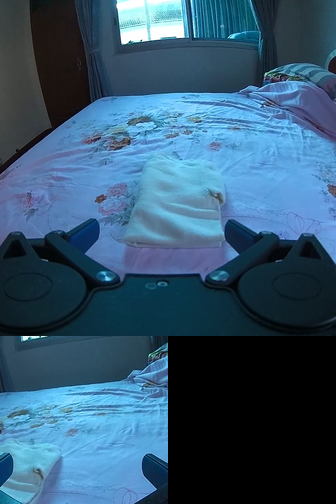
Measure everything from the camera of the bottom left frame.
Give the depth of point 51,379 relative to the camera. A rough figure will do. -> about 7 feet
Depth reading at point 6,390? A rough figure will do. -> about 7 feet
I'm trying to figure out if point 164,477 or point 68,464 is closer to the camera. Which? -> point 164,477
Please give distance of point 91,364 from point 6,390. A rough figure will do. -> about 4 feet
Along the viewing direction, how far away is point 40,350? A rough figure will do. -> about 7 feet
